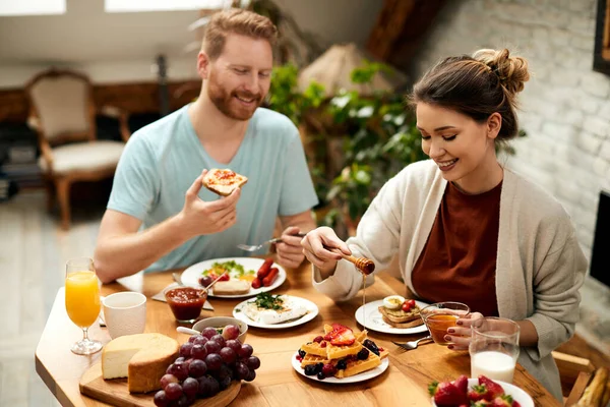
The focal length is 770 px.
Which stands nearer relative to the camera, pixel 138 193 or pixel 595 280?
pixel 138 193

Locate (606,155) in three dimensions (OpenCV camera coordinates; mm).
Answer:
(1388, -222, 3559)

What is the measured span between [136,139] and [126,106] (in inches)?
158

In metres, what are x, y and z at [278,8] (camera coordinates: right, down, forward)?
(-0.19, -1.40, 5.54)

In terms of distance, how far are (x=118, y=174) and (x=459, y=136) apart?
1.15 m

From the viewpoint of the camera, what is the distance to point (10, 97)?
6133 millimetres

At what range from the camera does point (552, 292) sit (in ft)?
7.01

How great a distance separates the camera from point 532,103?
4.20 m

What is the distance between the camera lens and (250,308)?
2.11 metres

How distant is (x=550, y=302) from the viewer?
6.98 feet

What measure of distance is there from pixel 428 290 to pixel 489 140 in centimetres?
48

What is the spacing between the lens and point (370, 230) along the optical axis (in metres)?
2.38

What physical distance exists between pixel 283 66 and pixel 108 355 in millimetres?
3949

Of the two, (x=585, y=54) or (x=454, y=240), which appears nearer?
(x=454, y=240)

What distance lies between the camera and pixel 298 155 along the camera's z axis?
2.80 meters

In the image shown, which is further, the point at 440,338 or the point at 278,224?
the point at 278,224

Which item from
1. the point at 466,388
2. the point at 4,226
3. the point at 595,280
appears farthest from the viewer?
the point at 4,226

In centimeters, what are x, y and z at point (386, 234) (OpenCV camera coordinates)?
(25, 10, 238)

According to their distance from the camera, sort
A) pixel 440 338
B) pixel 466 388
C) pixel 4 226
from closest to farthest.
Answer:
pixel 466 388 → pixel 440 338 → pixel 4 226

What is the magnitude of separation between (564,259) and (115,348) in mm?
1209

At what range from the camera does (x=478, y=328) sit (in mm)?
1814

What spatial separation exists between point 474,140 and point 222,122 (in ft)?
3.10

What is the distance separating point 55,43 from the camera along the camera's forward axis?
594cm
